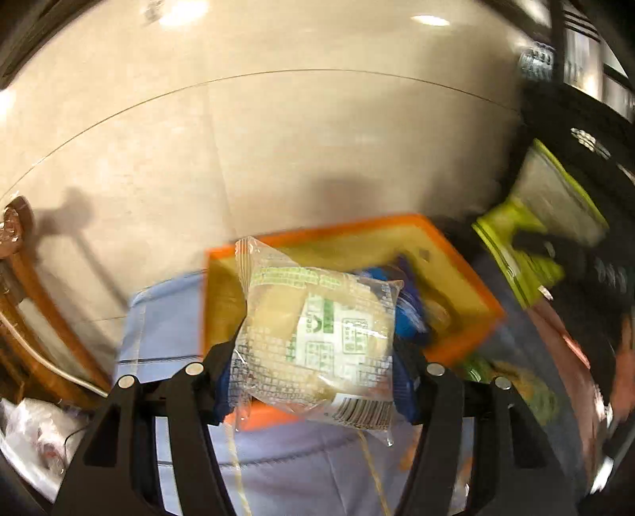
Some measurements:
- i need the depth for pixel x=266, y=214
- 35.3 centimeters.
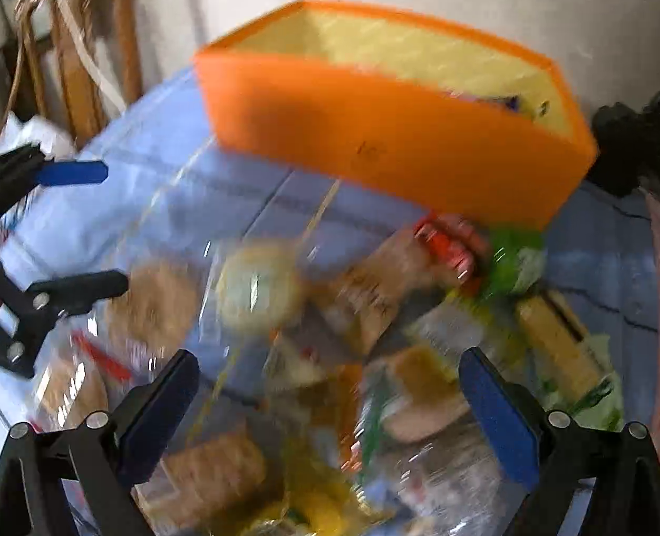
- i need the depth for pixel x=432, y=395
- 15.9 centimeters.
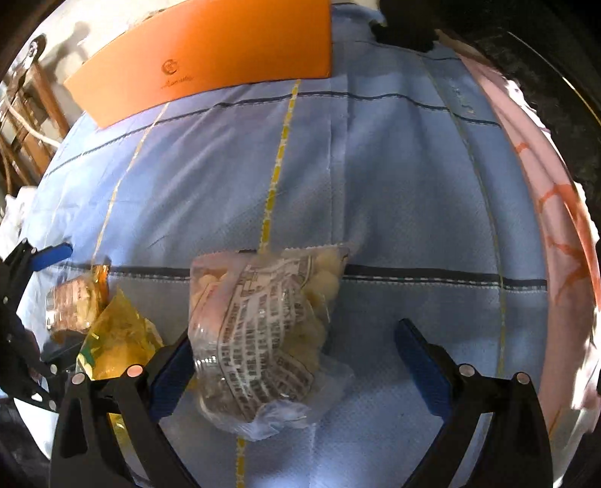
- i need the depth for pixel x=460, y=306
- 9.1 centimeters.
